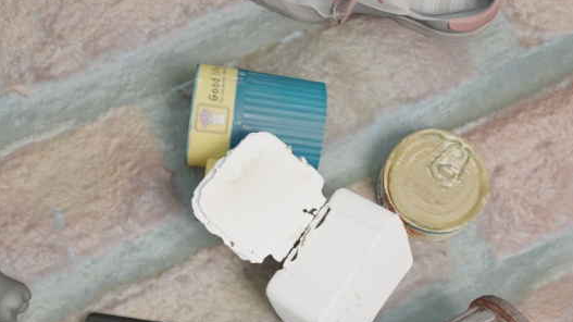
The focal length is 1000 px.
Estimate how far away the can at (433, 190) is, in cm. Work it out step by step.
Edges: (377, 185), (490, 185)
Actual size: about 9.2 cm
Size in pixels = 490 - 377 = 113 px
Depth = focal length * actual size / size in pixels = 1000 * 9.2 / 113 = 81.4 cm
